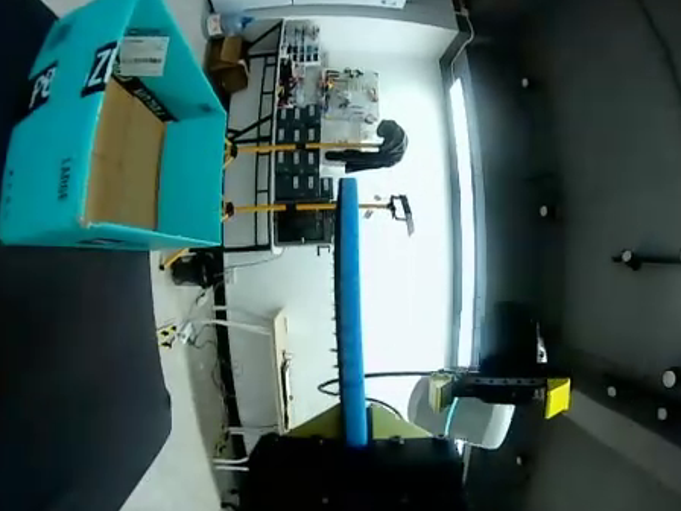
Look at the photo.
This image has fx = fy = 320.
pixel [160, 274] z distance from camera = 6 feet
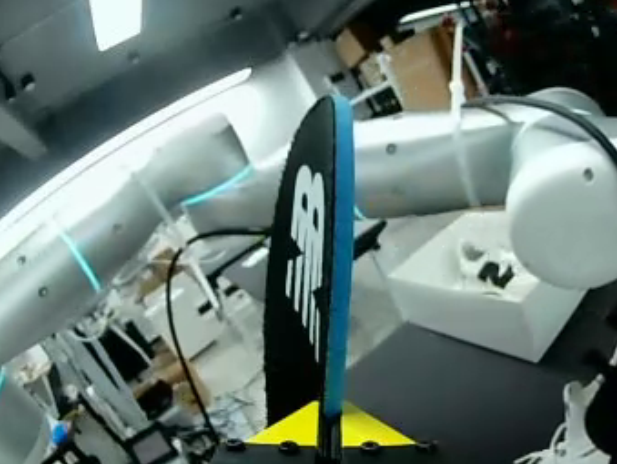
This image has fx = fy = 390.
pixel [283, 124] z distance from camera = 16 feet
